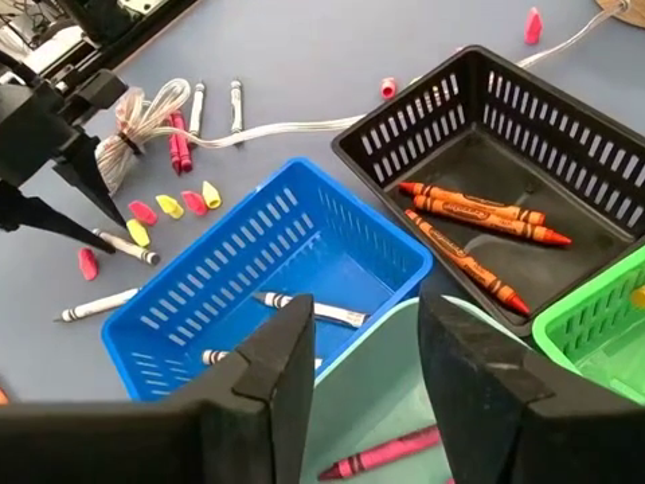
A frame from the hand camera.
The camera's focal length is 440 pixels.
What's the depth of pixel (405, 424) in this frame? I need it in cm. About 21.9 cm.
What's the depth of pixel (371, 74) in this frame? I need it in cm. About 36.6 cm.
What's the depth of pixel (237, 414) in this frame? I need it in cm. About 4.7 cm.
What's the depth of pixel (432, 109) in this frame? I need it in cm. About 27.9 cm.
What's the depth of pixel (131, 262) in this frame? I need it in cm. About 34.2 cm.
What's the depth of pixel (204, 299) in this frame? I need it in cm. About 27.0 cm.
